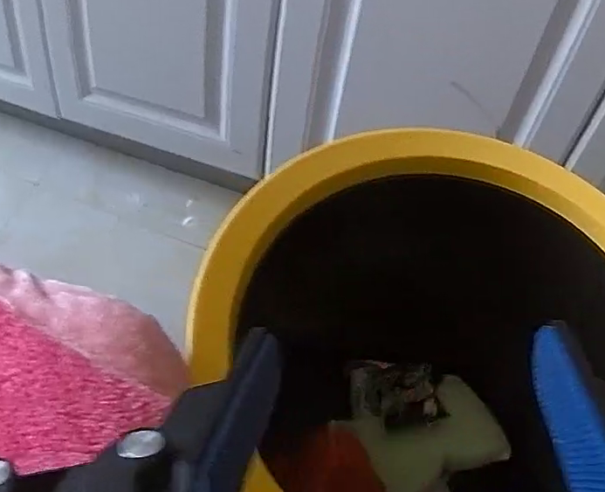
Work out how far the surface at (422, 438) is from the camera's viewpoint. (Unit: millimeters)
398 mm.
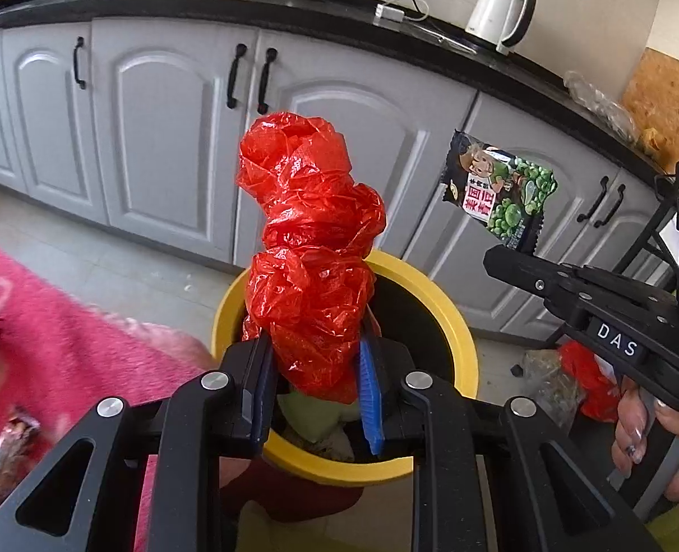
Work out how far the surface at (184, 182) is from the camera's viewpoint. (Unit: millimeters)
709 mm.
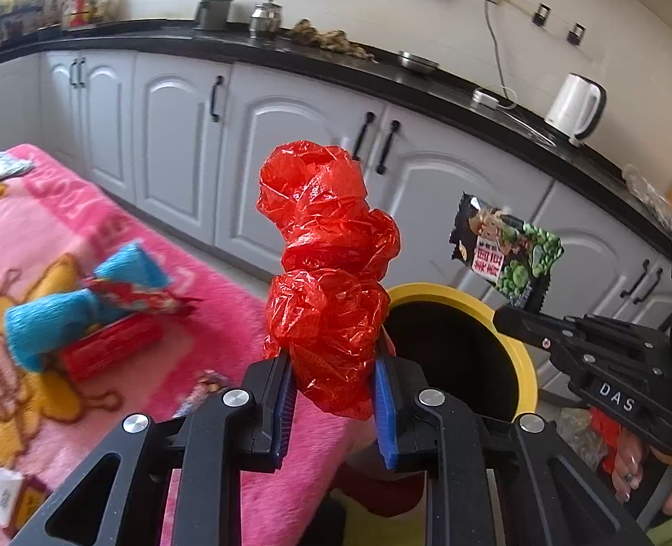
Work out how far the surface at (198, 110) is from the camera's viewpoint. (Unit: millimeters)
769 mm.
